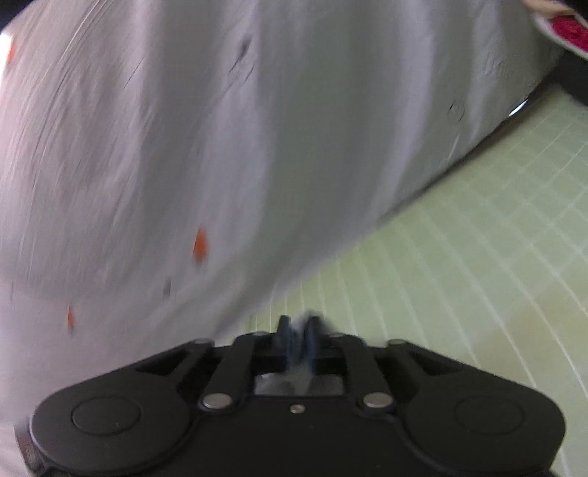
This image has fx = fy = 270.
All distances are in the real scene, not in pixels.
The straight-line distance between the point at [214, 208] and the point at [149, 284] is 203 millimetres.
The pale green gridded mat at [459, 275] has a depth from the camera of 251 millimetres.
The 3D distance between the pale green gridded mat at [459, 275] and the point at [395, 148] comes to 186 millimetres.
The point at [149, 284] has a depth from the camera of 436 millimetres.
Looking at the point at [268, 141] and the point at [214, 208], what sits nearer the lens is the point at [268, 141].
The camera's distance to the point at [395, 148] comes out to 334 millimetres.
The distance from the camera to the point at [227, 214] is 373 millimetres.
